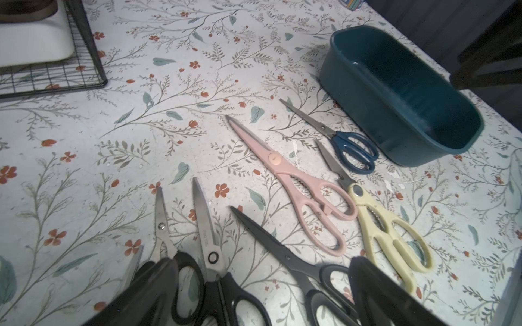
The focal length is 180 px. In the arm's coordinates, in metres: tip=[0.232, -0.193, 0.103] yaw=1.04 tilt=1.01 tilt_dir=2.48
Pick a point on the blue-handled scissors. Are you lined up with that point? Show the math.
Blue-handled scissors: at (343, 144)
Where the gripper would land, going straight down: (241, 270)
Offset right in the image ≈ 0.141 m
Offset up in the image ≈ 0.152 m
Image right, in the arm's axes = (cos(yaw), sin(yaw)) = (cos(1.04), sin(1.04)) = (0.506, 0.862)
Image up, in the arm's axes = (-sin(yaw), cos(yaw)) = (-0.862, 0.506)
Move = offset right · image right + offset up · image up = 0.141 · (0.506, 0.862) + 0.152 · (-0.862, 0.506) = (-0.060, 0.198) m
Target = tip + move = (0.232, -0.193) + (-0.060, 0.198) = (0.172, 0.005) m
Length of the move = √((-0.060)² + 0.198²) = 0.207 m
Lined up (within 0.02 m)? 0.207 ≥ 0.02, so no
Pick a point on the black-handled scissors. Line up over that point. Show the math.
Black-handled scissors: at (301, 269)
Where the gripper would land, going straight down: (241, 270)
Offset right in the image ≈ 0.060 m
Offset up in the image ≈ 0.001 m
Image right, in the arm's axes = (cos(yaw), sin(yaw)) = (cos(1.04), sin(1.04)) = (0.506, 0.862)
Image up, in the arm's axes = (-sin(yaw), cos(yaw)) = (-0.862, 0.506)
Move = offset right · image right + offset up · image up = 0.060 · (0.506, 0.862) + 0.001 · (-0.862, 0.506) = (0.029, 0.052) m
Target = tip + move = (0.232, -0.193) + (0.029, 0.052) = (0.261, -0.141) m
Length of the move = √(0.029² + 0.052²) = 0.060 m
Lined up before moving (within 0.02 m)? 0.060 ≥ 0.02, so no
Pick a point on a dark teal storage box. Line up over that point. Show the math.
Dark teal storage box: at (412, 127)
Where the gripper would land, going straight down: (241, 270)
Offset right in the image ≈ 0.198 m
Offset up in the image ≈ 0.145 m
Image right, in the arm's axes = (cos(yaw), sin(yaw)) = (cos(1.04), sin(1.04)) = (0.506, 0.862)
Image up, in the arm's axes = (-sin(yaw), cos(yaw)) = (-0.862, 0.506)
Move = offset right · image right + offset up · image up = 0.198 · (0.506, 0.862) + 0.145 · (-0.862, 0.506) = (-0.025, 0.244) m
Target = tip + move = (0.232, -0.193) + (-0.025, 0.244) = (0.207, 0.051) m
Length of the move = √((-0.025)² + 0.244²) = 0.245 m
Lined up before moving (within 0.02 m)? 0.245 ≥ 0.02, so no
